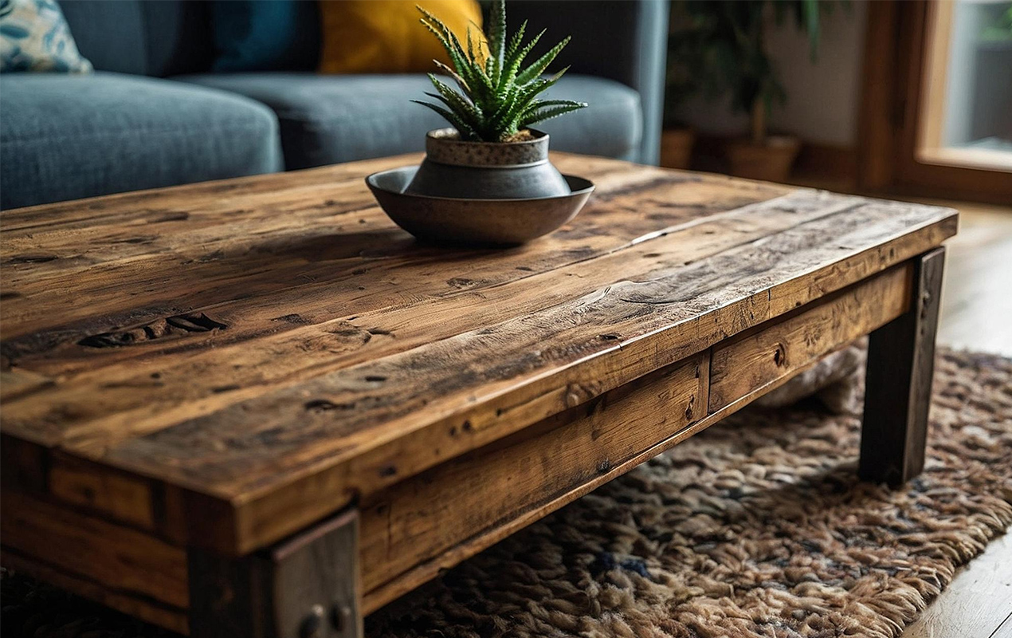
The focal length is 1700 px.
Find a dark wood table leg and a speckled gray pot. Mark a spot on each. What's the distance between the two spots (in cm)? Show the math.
Dark wood table leg: at (903, 382), depth ≈ 224.2 cm
Speckled gray pot: at (486, 169), depth ≈ 197.4 cm
Gap in the image plane ≈ 60.6 cm
Depth gap = 224.2 - 197.4 = 26.8 cm
Total distance = √(gap in the image plane² + depth gap²) = √(60.6² + 26.8²) = 66.3 cm
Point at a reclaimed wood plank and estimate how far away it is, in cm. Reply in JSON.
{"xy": [499, 387], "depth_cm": 151.7}
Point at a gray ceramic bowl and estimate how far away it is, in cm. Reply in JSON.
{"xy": [475, 213], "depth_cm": 193.8}
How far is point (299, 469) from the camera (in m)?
1.368
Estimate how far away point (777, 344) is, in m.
1.905
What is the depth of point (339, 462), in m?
1.385
